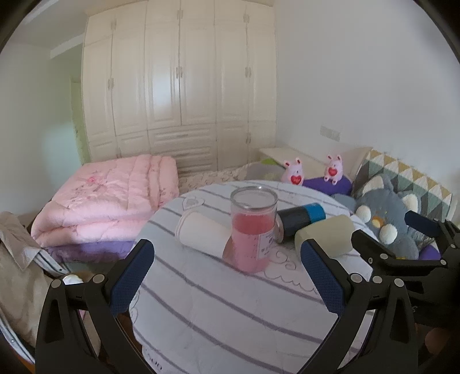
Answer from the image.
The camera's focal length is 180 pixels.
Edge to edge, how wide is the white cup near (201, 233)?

62 mm.

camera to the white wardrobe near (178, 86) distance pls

1650 mm.

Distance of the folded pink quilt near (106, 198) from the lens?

775 mm.

